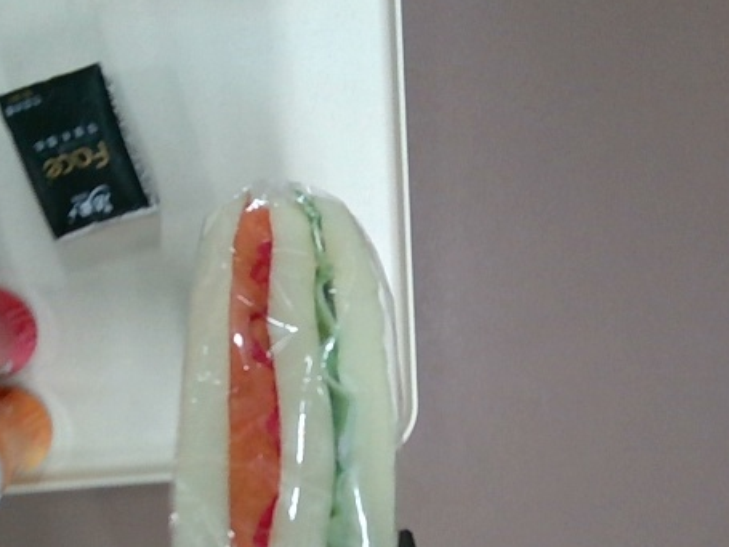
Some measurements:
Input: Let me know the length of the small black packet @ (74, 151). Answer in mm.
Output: Somewhere around 71 mm.
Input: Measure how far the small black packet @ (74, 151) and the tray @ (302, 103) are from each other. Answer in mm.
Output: That's roughly 118 mm.
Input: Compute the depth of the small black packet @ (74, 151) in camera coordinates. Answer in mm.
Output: Maybe 297 mm.
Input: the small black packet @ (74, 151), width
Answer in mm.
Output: About 50 mm, judging by the image.
